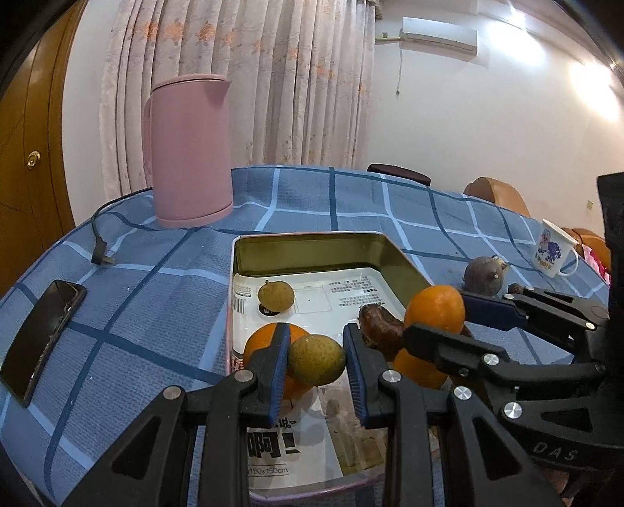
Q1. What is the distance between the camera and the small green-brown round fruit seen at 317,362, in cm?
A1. Approximately 9.8 cm.

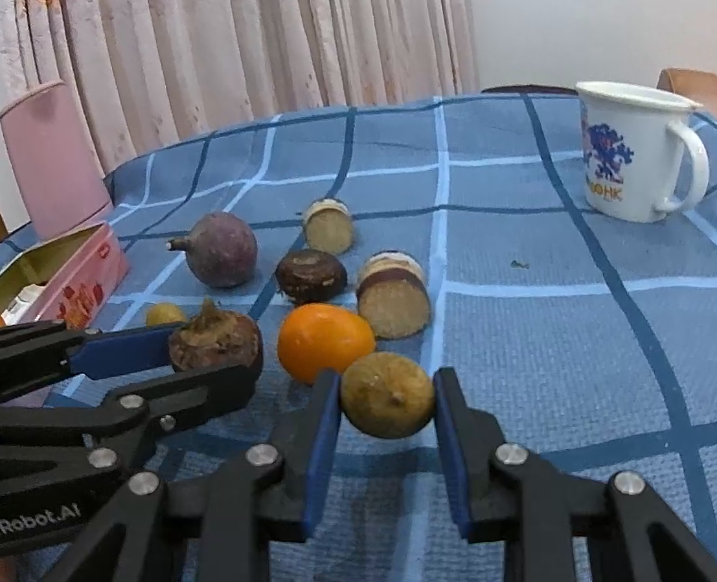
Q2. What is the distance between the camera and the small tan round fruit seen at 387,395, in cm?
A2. Approximately 10.4 cm.

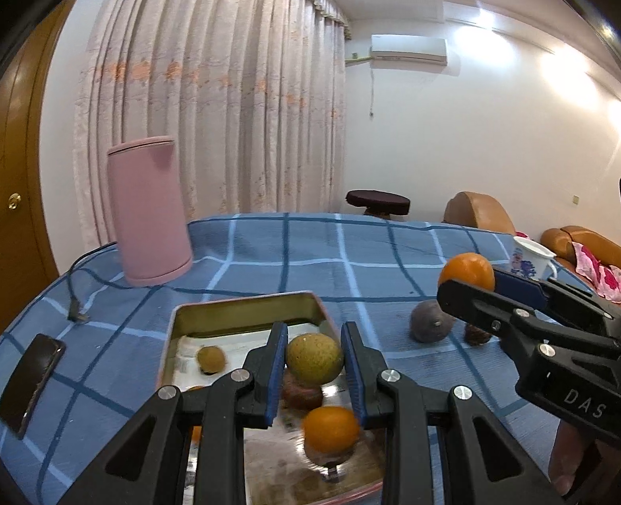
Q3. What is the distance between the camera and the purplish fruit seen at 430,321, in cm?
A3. Approximately 22.3 cm.

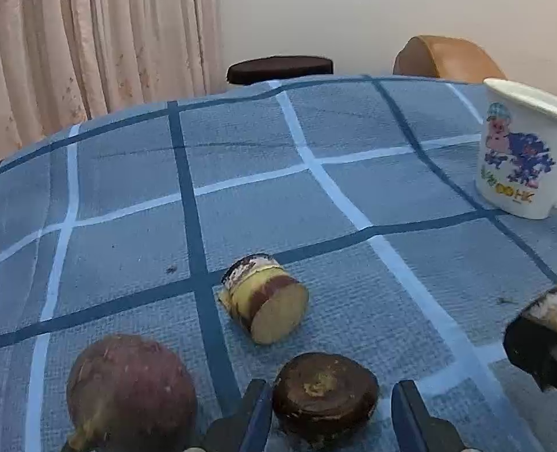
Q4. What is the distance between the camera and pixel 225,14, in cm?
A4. Approximately 215.9 cm.

